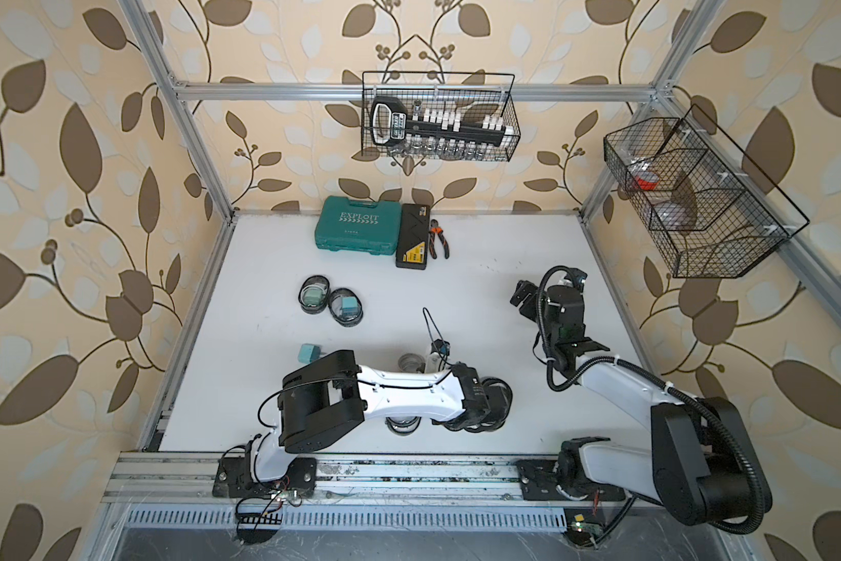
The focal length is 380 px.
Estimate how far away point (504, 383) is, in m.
0.859
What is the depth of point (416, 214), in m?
1.198
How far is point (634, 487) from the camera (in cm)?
53.4
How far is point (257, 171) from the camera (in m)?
1.147
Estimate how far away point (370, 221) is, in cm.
114.0
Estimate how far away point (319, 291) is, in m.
1.021
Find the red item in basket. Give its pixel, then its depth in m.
(647, 181), 0.822 m
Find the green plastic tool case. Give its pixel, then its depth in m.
(343, 224), 1.142 m
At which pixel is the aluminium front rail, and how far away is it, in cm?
(337, 475), 76.6 cm
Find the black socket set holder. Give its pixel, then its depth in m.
(391, 121), 0.856 m
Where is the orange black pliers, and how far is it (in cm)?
(436, 232), 116.9 cm
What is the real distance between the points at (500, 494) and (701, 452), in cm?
43.3
